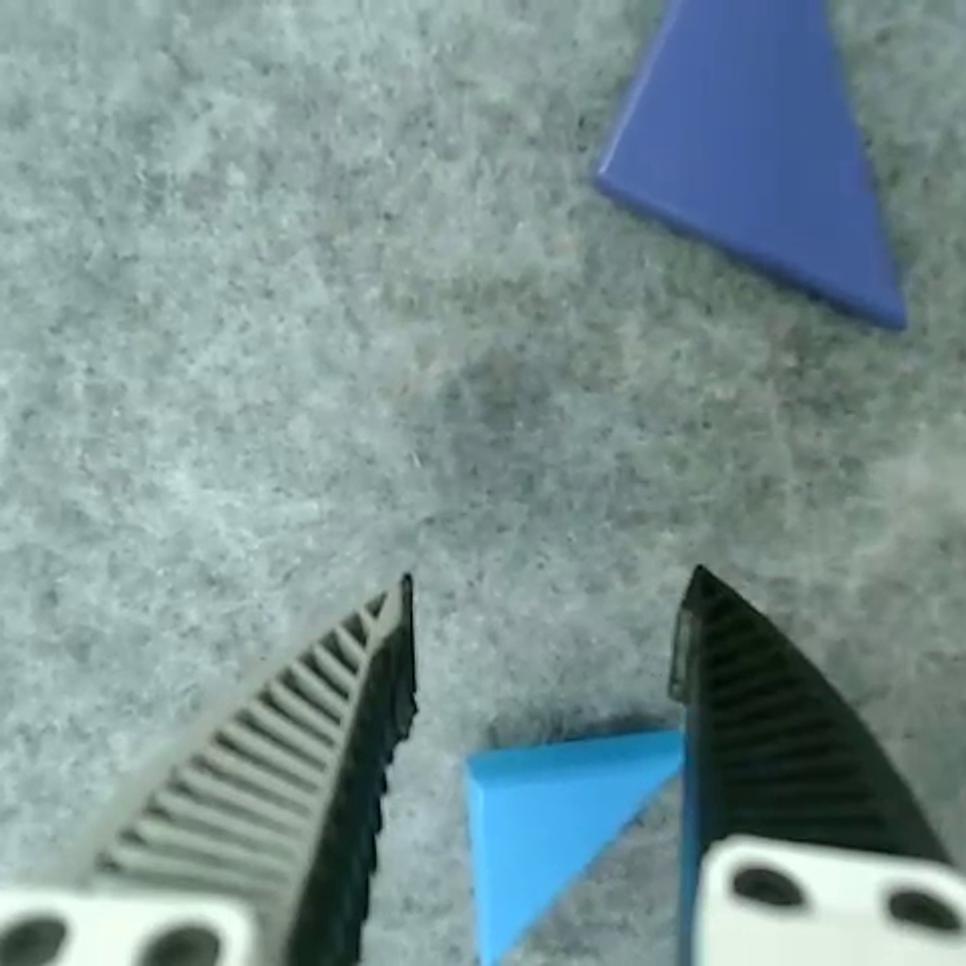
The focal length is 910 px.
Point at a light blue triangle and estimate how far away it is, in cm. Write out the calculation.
Position in the image: (550, 806)
Edge pixels: (481, 753), (592, 858)
Size in pixels = √((592 - 481)² + (858 - 753)²) = 153 px
Real size ≈ 2.3 cm
Depth = focal length × real size / size in pixels = 910 × 2.3 / 153 = 13.7 cm
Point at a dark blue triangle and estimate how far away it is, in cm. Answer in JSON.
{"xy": [733, 145], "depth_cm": 11.9}
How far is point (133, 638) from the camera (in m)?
0.141
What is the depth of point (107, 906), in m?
0.071
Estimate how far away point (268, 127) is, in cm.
12.6
